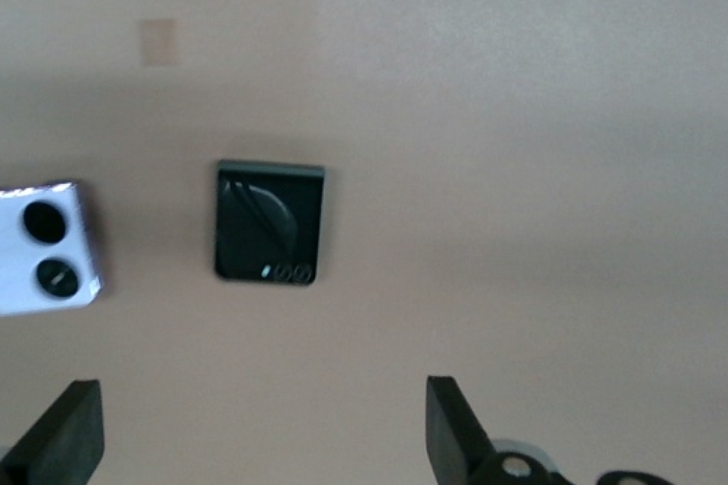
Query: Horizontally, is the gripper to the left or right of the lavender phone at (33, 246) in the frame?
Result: right
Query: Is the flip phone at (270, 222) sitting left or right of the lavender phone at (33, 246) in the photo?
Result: right
